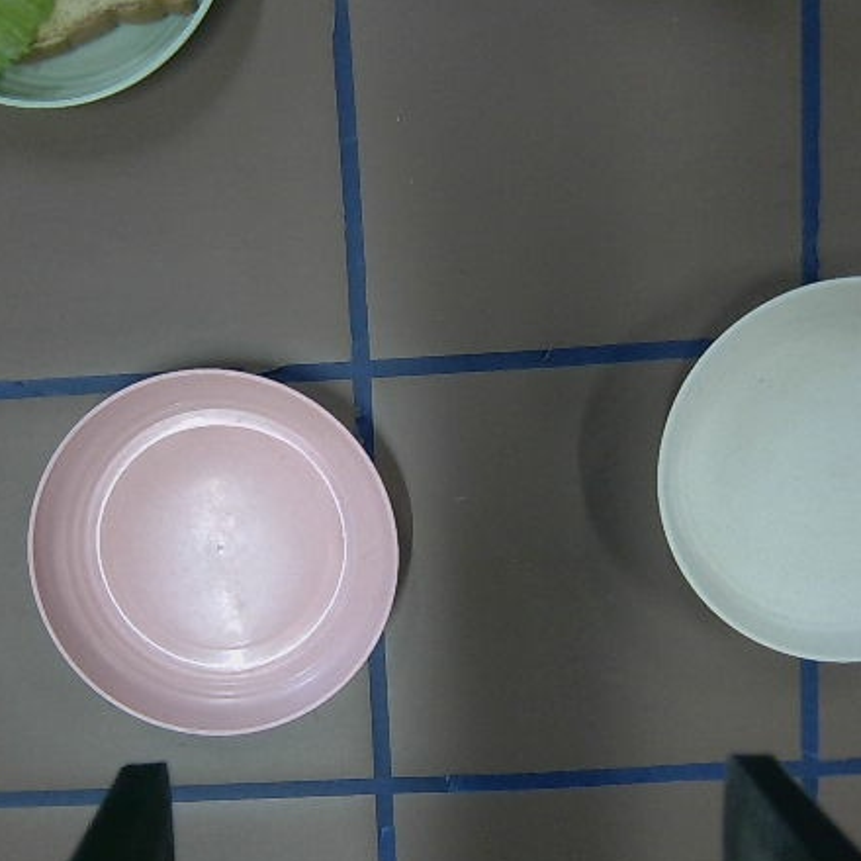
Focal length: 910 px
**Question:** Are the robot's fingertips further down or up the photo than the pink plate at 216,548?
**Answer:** Down

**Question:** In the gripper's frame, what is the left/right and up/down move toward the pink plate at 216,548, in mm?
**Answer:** 103 mm to the left and 36 mm down

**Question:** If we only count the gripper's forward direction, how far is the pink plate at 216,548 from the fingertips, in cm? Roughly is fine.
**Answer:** About 35 cm

